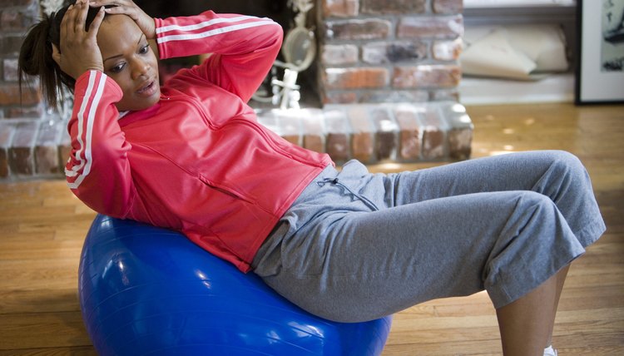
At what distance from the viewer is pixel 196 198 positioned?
5.10 feet

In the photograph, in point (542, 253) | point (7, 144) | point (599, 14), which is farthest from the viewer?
point (599, 14)

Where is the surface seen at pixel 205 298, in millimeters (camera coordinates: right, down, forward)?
(-196, 222, 1478)

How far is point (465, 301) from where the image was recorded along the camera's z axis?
207 cm

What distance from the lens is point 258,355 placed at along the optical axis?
4.82ft

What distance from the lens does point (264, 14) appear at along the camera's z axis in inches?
124

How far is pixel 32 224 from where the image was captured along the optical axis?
8.17 ft

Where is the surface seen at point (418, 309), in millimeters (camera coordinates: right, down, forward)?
(271, 335, 2041)

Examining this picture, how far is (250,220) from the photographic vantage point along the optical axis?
1542 millimetres

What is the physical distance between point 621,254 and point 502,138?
35.4 inches

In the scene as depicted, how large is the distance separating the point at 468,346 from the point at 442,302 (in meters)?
0.21

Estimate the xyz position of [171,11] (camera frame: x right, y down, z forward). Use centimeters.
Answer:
(-55, -65, 313)

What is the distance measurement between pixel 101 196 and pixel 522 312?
0.80 m

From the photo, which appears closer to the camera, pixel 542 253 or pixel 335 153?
pixel 542 253

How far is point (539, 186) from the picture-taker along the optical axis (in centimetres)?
156

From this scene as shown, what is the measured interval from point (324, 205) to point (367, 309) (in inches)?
8.6

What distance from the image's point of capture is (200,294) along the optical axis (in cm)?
148

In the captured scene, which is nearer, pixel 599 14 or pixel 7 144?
pixel 7 144

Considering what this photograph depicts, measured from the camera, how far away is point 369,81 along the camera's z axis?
2900 mm

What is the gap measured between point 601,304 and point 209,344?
1067 millimetres

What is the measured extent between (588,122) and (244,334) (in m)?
2.17

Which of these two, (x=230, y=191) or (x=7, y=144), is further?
(x=7, y=144)

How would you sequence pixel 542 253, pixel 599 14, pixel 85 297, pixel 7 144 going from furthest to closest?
1. pixel 599 14
2. pixel 7 144
3. pixel 85 297
4. pixel 542 253
